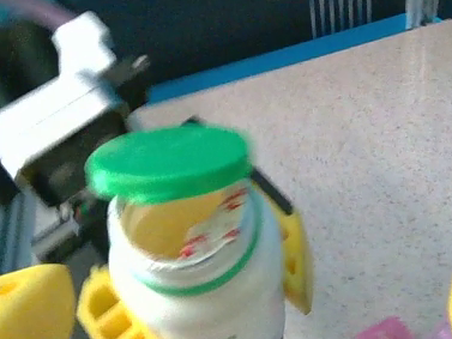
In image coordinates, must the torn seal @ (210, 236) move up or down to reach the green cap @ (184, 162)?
up
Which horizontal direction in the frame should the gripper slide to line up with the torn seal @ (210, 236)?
left
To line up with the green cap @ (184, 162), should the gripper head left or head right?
left
